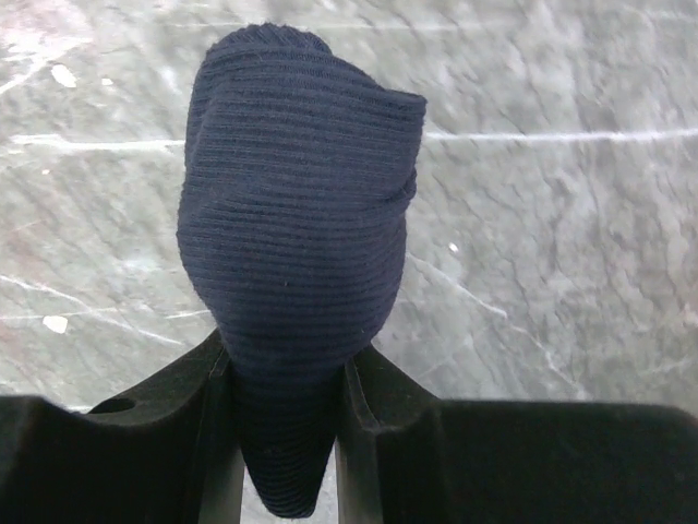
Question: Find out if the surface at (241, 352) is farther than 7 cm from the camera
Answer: Yes.

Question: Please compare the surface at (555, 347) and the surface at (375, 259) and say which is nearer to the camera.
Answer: The surface at (375, 259).

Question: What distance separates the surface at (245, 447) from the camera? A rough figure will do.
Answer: 10 cm.

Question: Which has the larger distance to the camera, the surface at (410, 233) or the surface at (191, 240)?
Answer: The surface at (410, 233).

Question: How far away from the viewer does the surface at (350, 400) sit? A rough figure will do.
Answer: 8 cm.

